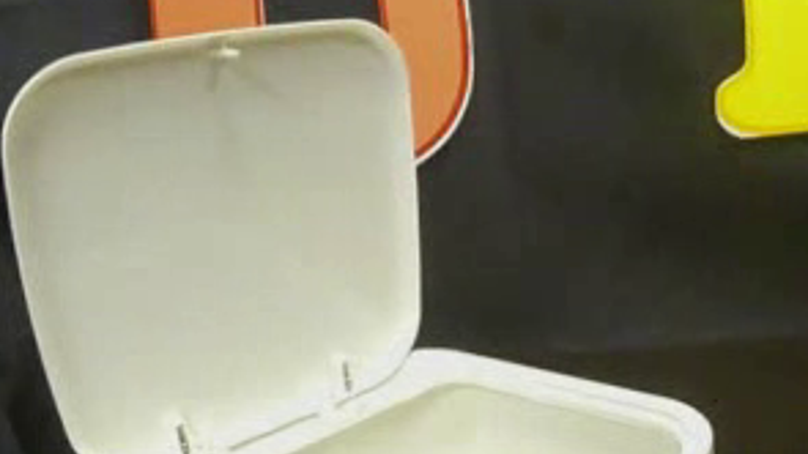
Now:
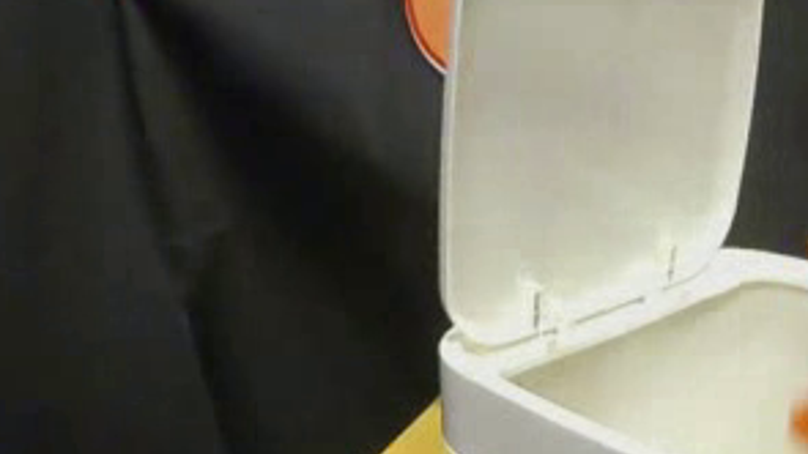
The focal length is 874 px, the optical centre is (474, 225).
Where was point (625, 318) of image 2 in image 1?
[294, 437]
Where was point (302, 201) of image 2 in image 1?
hidden
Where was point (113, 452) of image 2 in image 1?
out of view
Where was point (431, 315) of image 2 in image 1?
hidden
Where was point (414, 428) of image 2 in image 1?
out of view
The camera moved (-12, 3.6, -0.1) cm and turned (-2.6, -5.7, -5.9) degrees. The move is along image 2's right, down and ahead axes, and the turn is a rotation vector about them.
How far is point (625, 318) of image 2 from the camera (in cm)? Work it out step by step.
Match in image 1: (294, 437)
Lens distortion: too large to triangulate
Estimated depth ≈ 38.8 cm
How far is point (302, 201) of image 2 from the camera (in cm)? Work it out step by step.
Match in image 1: hidden, so can't triangulate
Estimated depth ≈ 78.1 cm
